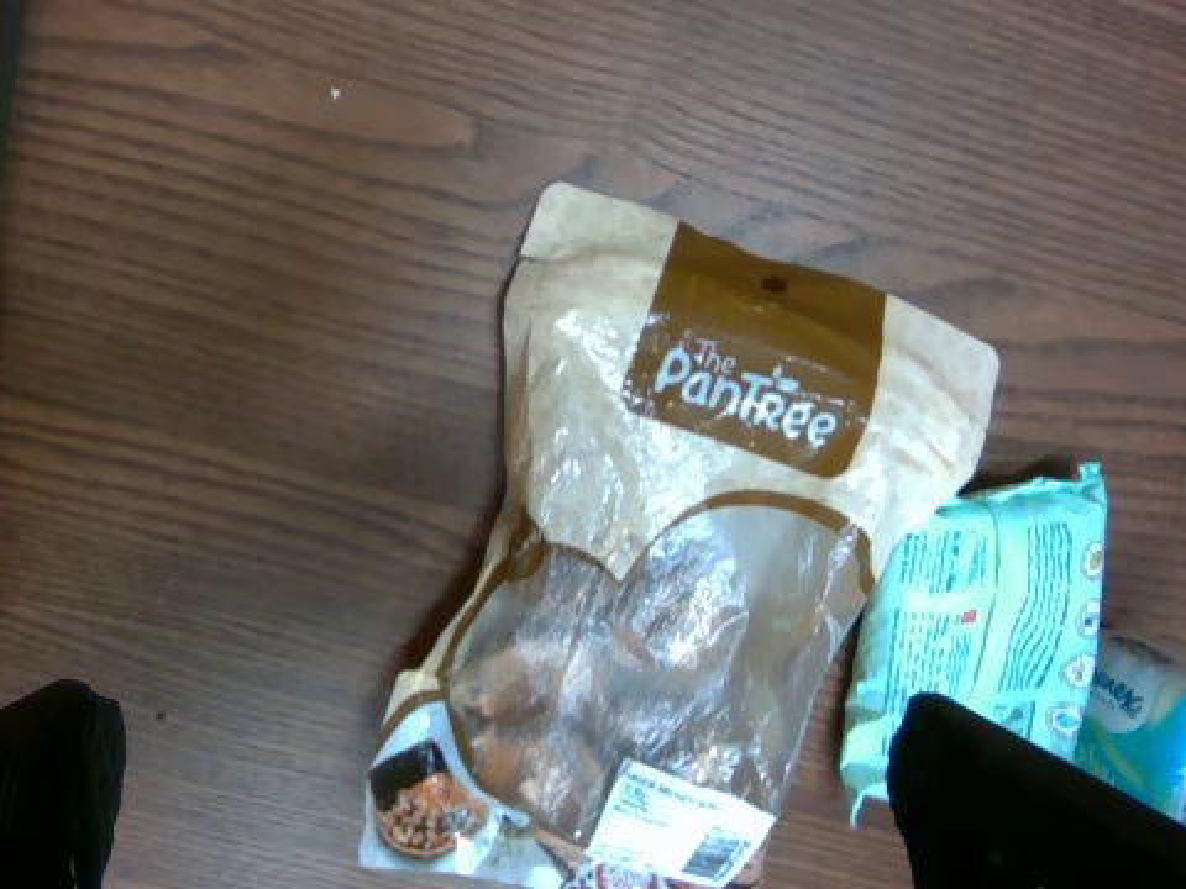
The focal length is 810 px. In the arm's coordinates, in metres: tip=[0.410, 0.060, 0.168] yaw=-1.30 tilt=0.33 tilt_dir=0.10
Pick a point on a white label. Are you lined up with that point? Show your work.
White label: pixel (678, 830)
Where the gripper would land: (462, 479)
Error right in the picture ≈ 0.066 m
Error up in the picture ≈ -0.105 m
Picture right, in the arm's axes = (cos(yaw), sin(yaw)) = (cos(-1.30), sin(-1.30)) = (0.267, -0.964)
Picture up, in the arm's axes = (-sin(yaw), cos(yaw)) = (0.964, 0.267)
Move = error right × picture right + error up × picture up = 0.066 × (0.267, -0.964) + (-0.105) × (0.964, 0.267) = (-0.084, -0.092) m
Goal = tip + move = (0.410, 0.060) + (-0.084, -0.092) = (0.326, -0.032) m
Distance to move = √((-0.084)² + (-0.092)²) = 0.125 m
Lined up (within 0.02 m)? 0.125 ≥ 0.02, so no
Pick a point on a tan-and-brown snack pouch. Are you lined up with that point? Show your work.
Tan-and-brown snack pouch: pixel (749, 403)
Where the gripper would land: (462, 479)
Error right in the picture ≈ 0.082 m
Error up in the picture ≈ 0.028 m
Picture right, in the arm's axes = (cos(yaw), sin(yaw)) = (cos(-1.30), sin(-1.30)) = (0.267, -0.964)
Picture up, in the arm's axes = (-sin(yaw), cos(yaw)) = (0.964, 0.267)
Move = error right × picture right + error up × picture up = 0.082 × (0.267, -0.964) + 0.028 × (0.964, 0.267) = (0.049, -0.072) m
Goal = tip + move = (0.410, 0.060) + (0.049, -0.072) = (0.459, -0.012) m
Distance to move = √(0.049² + (-0.072)²) = 0.087 m
Lined up (within 0.02 m)? 0.087 ≥ 0.02, so no
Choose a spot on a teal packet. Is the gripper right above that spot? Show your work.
Teal packet: pixel (979, 621)
Where the gripper would land: (462, 479)
Error right in the picture ≈ 0.165 m
Error up in the picture ≈ -0.041 m
Picture right, in the arm's axes = (cos(yaw), sin(yaw)) = (cos(-1.30), sin(-1.30)) = (0.267, -0.964)
Picture up, in the arm's axes = (-sin(yaw), cos(yaw)) = (0.964, 0.267)
Move = error right × picture right + error up × picture up = 0.165 × (0.267, -0.964) + (-0.041) × (0.964, 0.267) = (0.005, -0.170) m
Goal = tip + move = (0.410, 0.060) + (0.005, -0.170) = (0.415, -0.110) m
Distance to move = √(0.005² + (-0.170)²) = 0.170 m
Lined up (within 0.02 m)? 0.170 ≥ 0.02, so no
